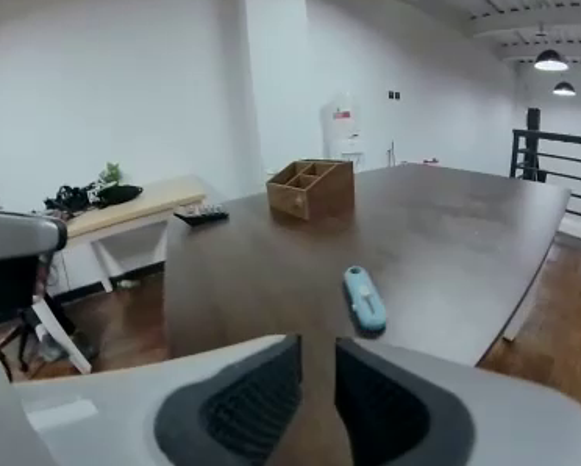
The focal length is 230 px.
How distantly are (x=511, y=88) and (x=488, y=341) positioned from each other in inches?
281.85

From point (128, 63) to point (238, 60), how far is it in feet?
2.795

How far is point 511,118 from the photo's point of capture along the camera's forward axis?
4.028 meters

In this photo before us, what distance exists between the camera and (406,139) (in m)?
2.734

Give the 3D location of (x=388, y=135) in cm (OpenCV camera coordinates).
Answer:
(117.3, -119.1, 258.6)

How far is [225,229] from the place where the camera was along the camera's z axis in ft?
1.778

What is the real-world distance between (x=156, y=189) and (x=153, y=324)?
86.6 cm

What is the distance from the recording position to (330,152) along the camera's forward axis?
7.253ft

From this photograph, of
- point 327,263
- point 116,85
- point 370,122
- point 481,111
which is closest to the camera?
point 327,263

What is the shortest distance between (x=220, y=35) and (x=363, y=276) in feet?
7.102

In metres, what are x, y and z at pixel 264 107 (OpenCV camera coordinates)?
(-0.211, -0.965, 1.687)

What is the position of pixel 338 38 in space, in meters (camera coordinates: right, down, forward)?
(0.442, -1.962, 1.929)

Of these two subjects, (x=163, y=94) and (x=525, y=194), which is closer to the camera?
(x=525, y=194)

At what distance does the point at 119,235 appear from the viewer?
5.650ft

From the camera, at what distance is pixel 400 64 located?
232.1 cm

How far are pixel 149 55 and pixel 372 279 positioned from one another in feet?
6.908

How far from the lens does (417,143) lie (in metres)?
2.839

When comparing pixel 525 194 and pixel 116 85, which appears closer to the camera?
pixel 525 194

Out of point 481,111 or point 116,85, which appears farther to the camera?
point 481,111

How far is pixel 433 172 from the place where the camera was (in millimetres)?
857

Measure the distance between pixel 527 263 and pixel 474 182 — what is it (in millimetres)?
559

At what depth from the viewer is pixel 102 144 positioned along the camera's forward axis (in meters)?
1.462

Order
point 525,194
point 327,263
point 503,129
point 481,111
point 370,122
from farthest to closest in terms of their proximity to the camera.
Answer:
point 503,129 > point 481,111 > point 370,122 > point 525,194 > point 327,263
